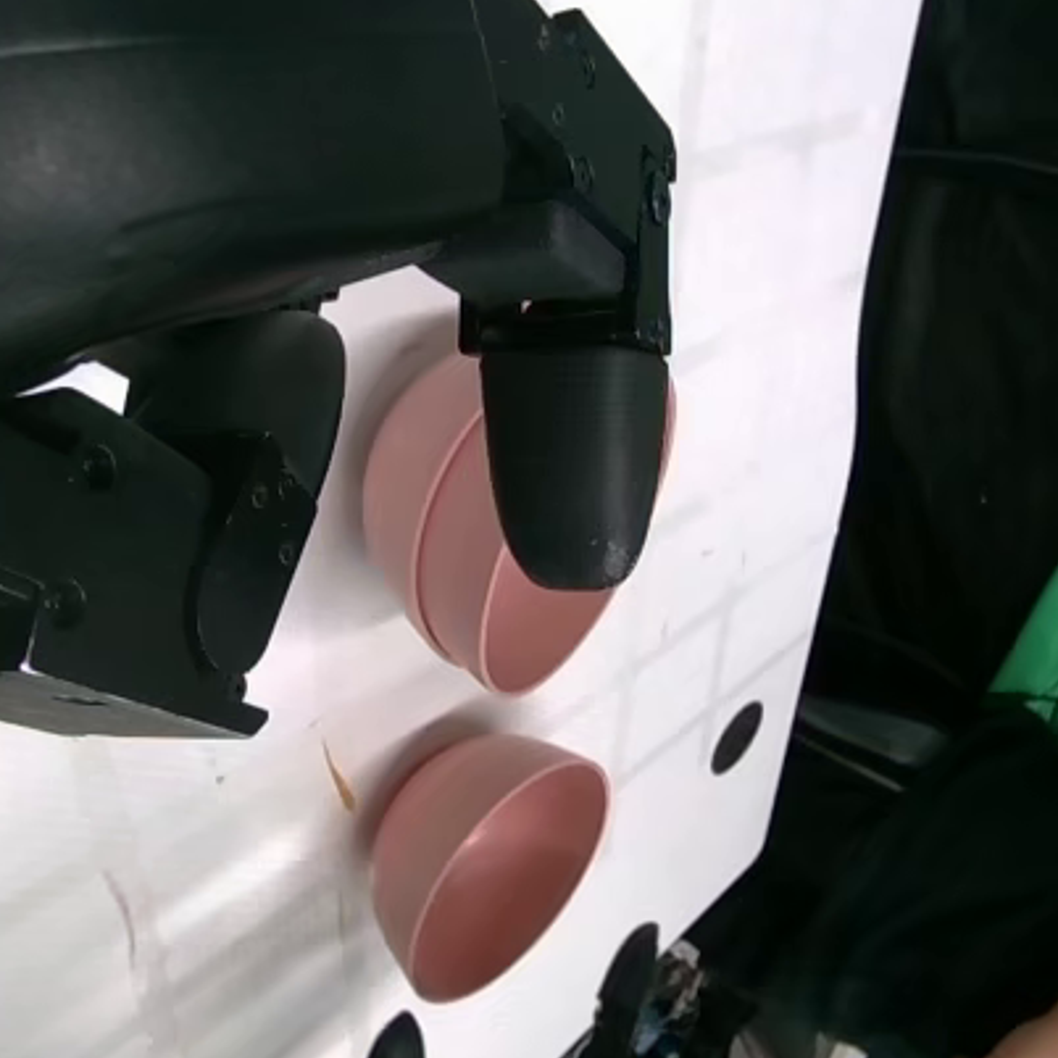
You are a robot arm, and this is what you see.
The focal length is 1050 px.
### open gripper how much for the single pink bowl? A rough figure will do. Reply in plain English.
About 10cm.

